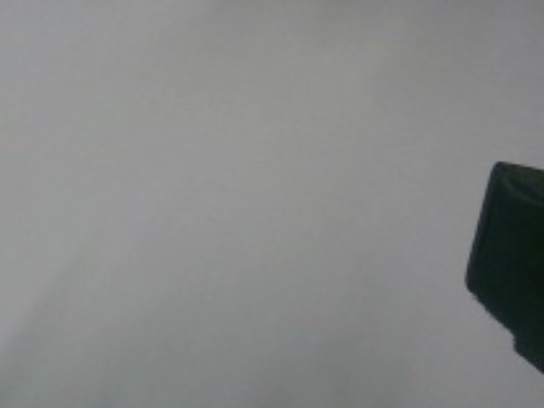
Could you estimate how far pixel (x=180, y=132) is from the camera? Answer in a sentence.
That's 226 millimetres.

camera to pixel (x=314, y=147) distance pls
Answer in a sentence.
It's roughly 219 millimetres from the lens.

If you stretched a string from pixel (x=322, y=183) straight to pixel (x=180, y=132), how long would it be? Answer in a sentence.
I'd say 62 millimetres.

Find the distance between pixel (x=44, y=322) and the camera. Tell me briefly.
About 167 millimetres.

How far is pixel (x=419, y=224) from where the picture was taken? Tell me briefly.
194 millimetres from the camera.

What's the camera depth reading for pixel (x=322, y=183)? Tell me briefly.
About 207 millimetres.

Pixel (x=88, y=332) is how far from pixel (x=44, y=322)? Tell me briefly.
Roughly 16 millimetres in a straight line.

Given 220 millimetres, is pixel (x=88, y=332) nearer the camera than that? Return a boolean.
true

